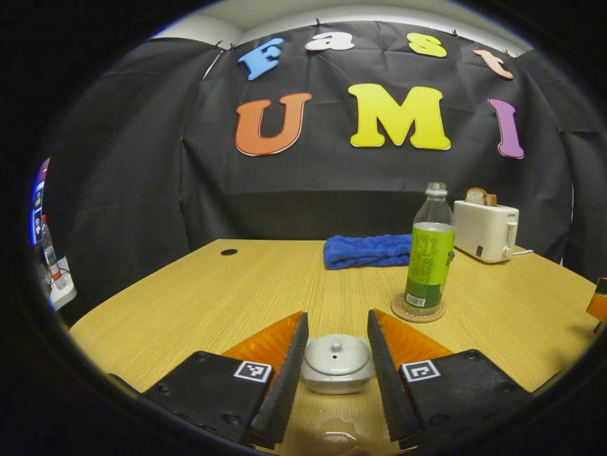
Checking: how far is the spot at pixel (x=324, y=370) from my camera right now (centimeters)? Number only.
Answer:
10.3
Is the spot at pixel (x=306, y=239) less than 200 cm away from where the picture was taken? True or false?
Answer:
True
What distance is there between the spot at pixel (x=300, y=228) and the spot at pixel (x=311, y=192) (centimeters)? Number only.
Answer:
13.5
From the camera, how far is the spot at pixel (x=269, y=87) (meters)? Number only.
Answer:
0.629
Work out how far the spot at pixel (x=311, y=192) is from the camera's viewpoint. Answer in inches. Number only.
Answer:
24.6
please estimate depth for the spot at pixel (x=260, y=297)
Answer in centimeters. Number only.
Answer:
32.6
